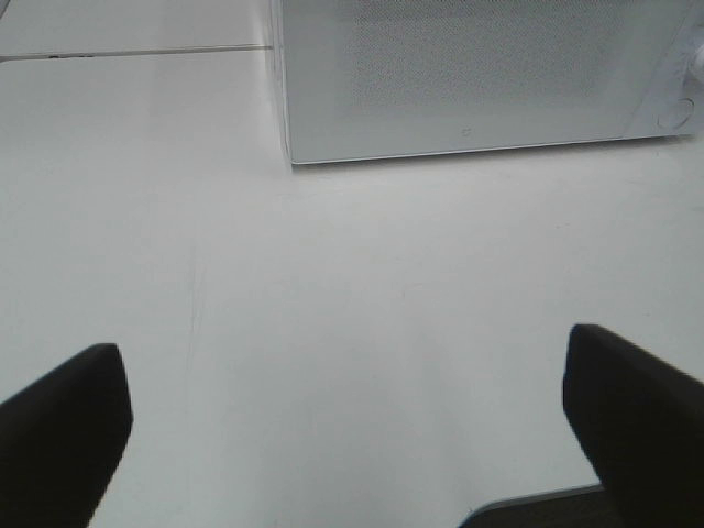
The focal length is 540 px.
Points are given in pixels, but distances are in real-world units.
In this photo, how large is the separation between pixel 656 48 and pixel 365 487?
447mm

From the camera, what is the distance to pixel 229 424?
382 millimetres

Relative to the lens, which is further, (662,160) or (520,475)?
(662,160)

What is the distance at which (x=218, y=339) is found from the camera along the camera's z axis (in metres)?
0.43

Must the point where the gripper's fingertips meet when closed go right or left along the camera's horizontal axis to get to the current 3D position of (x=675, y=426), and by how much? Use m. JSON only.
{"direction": "right", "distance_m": 0.051}

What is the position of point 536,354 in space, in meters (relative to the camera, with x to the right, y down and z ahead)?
(0.144, 0.089, 0.422)

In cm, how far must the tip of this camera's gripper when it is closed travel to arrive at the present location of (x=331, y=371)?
29.7

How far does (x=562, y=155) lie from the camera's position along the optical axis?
1.904 ft

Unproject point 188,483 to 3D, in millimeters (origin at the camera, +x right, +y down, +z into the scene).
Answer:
(-104, 158, 355)

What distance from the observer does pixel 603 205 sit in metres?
0.53

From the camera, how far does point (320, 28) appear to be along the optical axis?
424mm

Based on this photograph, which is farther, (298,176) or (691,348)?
(298,176)

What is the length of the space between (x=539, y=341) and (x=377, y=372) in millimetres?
131

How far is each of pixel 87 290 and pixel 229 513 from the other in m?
0.22

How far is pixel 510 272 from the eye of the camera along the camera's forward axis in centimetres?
47.5

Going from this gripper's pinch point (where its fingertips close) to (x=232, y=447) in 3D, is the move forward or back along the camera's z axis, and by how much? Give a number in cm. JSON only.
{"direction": "forward", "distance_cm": 25.1}

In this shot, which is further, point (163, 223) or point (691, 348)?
point (163, 223)

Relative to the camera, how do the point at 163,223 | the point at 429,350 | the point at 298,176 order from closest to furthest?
the point at 429,350, the point at 163,223, the point at 298,176

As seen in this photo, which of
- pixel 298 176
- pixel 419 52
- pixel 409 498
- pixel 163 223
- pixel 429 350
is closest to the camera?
pixel 409 498

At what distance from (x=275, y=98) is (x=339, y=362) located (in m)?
0.35

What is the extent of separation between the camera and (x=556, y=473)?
0.36m

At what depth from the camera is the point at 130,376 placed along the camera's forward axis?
404 millimetres

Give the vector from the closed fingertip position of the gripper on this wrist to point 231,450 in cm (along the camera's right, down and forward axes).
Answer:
(-8.0, 11.1, 24.9)

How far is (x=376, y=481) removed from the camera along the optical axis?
0.36m

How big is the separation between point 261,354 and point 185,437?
3.06 inches

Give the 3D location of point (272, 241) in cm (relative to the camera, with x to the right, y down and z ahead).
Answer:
(-7.1, 0.1, 49.4)

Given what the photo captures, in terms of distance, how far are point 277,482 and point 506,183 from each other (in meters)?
0.35
